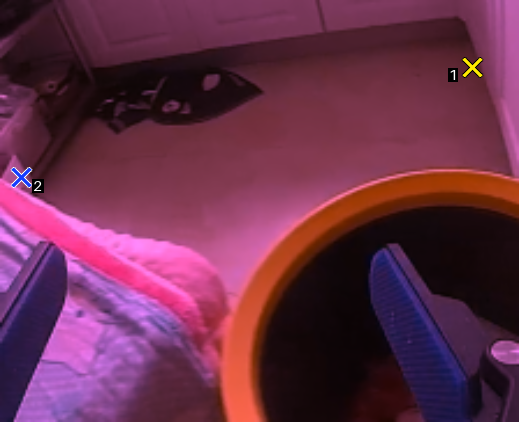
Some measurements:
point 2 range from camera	1.27m
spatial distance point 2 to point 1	1.32m
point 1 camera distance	1.25m
